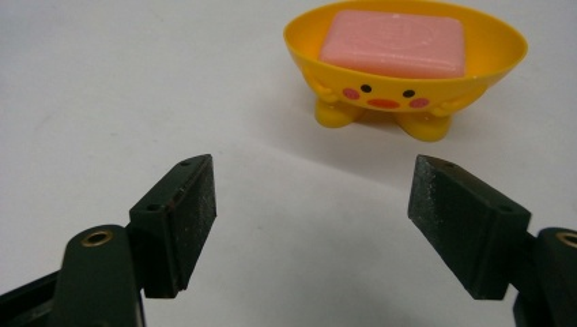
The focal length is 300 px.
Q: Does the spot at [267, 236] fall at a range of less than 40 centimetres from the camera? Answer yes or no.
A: Yes
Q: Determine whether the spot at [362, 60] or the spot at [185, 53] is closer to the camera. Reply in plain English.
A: Looks like the spot at [362, 60].
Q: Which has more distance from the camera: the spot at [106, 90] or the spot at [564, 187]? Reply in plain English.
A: The spot at [106, 90], by depth.
